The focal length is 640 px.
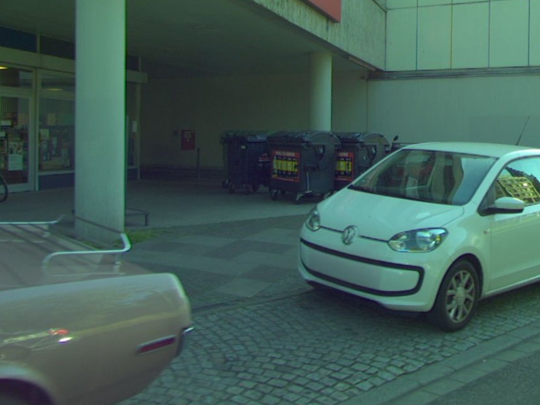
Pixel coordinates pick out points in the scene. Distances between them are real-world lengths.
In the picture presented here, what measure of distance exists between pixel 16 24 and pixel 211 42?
4441 millimetres

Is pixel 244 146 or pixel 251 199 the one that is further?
pixel 244 146

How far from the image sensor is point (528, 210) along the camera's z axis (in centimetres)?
587

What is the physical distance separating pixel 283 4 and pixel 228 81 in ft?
39.0

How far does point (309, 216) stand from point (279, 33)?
888cm

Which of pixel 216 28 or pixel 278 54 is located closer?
pixel 216 28

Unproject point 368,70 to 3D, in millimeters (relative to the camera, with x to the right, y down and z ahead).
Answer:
(3335, -4266, 21130)

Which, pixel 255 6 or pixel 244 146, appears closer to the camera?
pixel 255 6

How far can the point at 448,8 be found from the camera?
780 inches

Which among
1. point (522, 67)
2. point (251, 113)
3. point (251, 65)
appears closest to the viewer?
point (522, 67)

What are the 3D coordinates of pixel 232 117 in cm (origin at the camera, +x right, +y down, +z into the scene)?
(-141, -305, 2355)

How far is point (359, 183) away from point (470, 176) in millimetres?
1350

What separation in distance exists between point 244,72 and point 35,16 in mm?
11174

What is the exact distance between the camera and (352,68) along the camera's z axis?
2119cm

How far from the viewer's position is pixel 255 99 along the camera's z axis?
75.6 ft

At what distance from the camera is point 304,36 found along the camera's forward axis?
14.4 metres

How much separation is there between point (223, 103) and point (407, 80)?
7022 mm

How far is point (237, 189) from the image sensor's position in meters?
15.1

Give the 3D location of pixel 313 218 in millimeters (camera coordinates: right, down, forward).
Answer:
(411, 139, 5981)

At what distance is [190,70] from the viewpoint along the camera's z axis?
22.5 m

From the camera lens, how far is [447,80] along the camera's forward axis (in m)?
19.8

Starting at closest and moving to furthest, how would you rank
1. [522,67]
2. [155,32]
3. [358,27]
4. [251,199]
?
[251,199] → [155,32] → [358,27] → [522,67]

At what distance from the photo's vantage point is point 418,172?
602 centimetres
